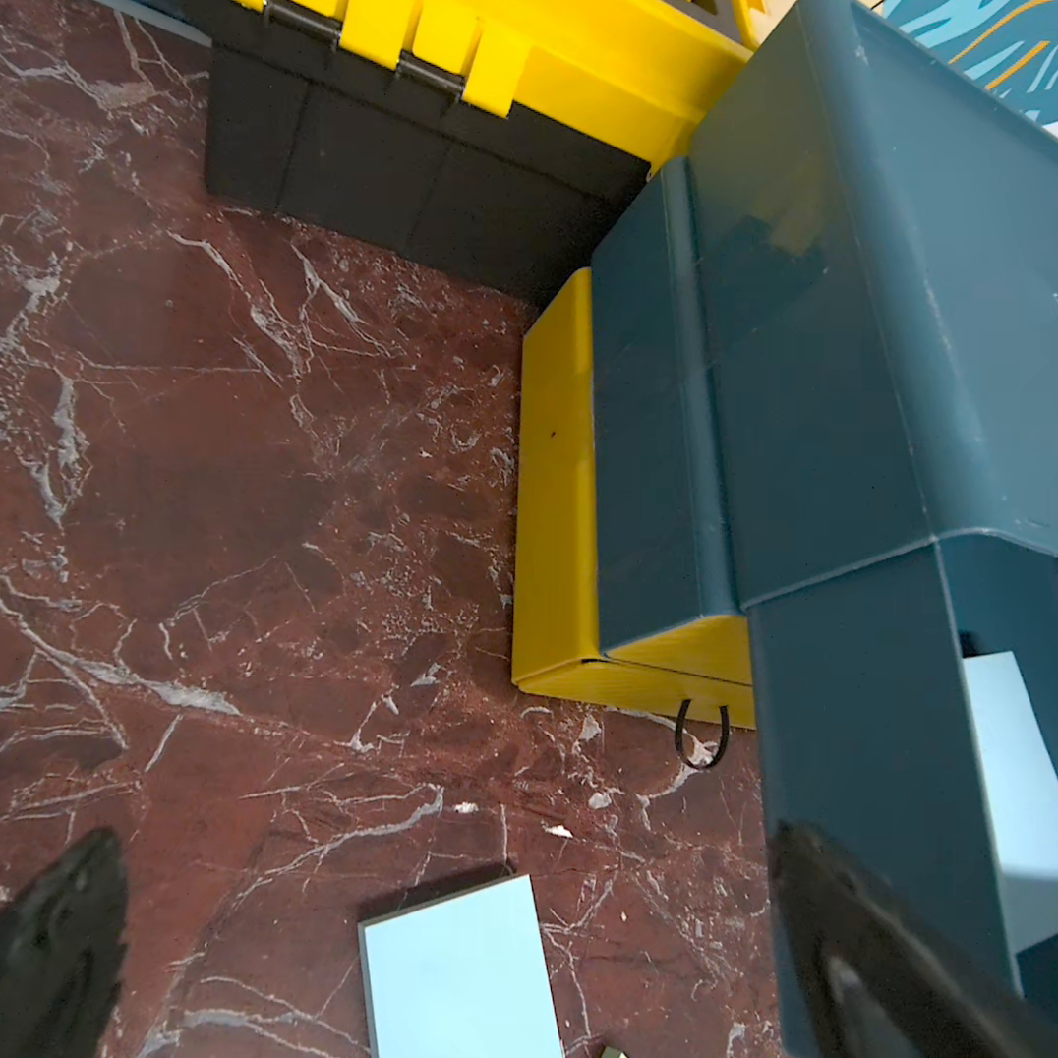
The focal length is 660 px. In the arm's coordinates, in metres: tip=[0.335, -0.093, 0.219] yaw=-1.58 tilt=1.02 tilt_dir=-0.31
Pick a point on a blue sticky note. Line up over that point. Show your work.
Blue sticky note: pixel (455, 973)
Where the gripper would land: (223, 846)
Offset right in the picture ≈ 0.096 m
Offset up in the picture ≈ -0.044 m
Picture right, in the arm's axes = (cos(yaw), sin(yaw)) = (cos(-1.58), sin(-1.58)) = (-0.009, -1.000)
Picture up, in the arm's axes = (-sin(yaw), cos(yaw)) = (1.000, -0.009)
Move = offset right * picture right + offset up * picture up = 0.096 * (-0.009, -1.000) + (-0.044) * (1.000, -0.009) = (-0.045, -0.096) m
Goal = tip + move = (0.335, -0.093) + (-0.045, -0.096) = (0.290, -0.189) m
Distance to move = sqrt((-0.045)^2 + (-0.096)^2) = 0.106 m
Already lined up (within 0.02 m)? 0.106 >= 0.02, so no
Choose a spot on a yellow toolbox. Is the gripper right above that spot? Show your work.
Yellow toolbox: pixel (691, 666)
Where the gripper would land: (223, 846)
Offset right in the picture ≈ 0.163 m
Offset up in the picture ≈ 0.062 m
Picture right, in the arm's axes = (cos(yaw), sin(yaw)) = (cos(-1.58), sin(-1.58)) = (-0.009, -1.000)
Picture up, in the arm's axes = (-sin(yaw), cos(yaw)) = (1.000, -0.009)
Move = offset right * picture right + offset up * picture up = 0.163 * (-0.009, -1.000) + 0.062 * (1.000, -0.009) = (0.061, -0.164) m
Goal = tip + move = (0.335, -0.093) + (0.061, -0.164) = (0.396, -0.257) m
Distance to move = sqrt(0.061^2 + (-0.164)^2) = 0.175 m
Lined up (within 0.02 m)? 0.175 >= 0.02, so no
